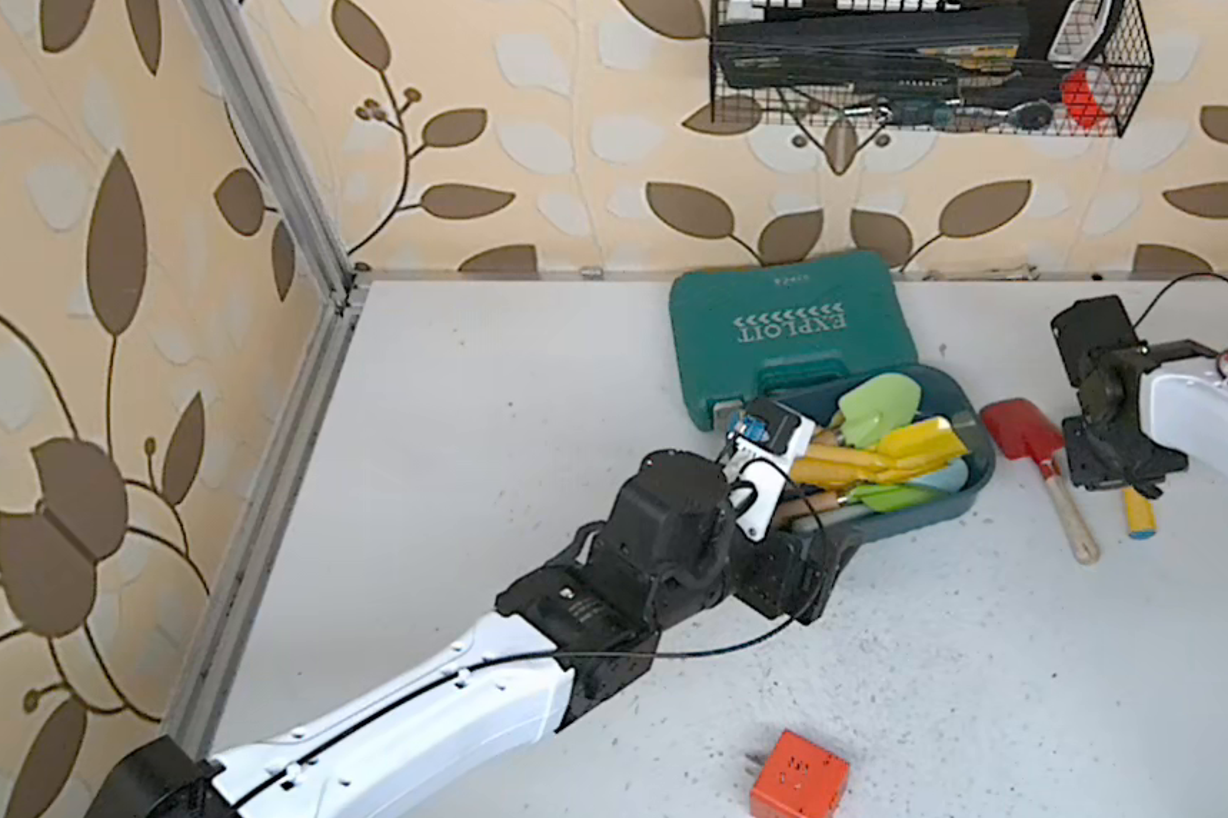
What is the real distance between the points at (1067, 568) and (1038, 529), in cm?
4.7
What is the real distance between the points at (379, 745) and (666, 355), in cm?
68.1
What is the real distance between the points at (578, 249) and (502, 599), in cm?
70.0
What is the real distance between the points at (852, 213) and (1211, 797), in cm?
68.5
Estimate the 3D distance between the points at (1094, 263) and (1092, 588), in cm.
43.7
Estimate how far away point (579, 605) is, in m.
0.61
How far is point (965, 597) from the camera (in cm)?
97.4
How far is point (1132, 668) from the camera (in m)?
0.93
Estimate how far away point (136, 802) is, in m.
0.43
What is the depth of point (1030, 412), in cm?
110.8
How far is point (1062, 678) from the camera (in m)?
0.93
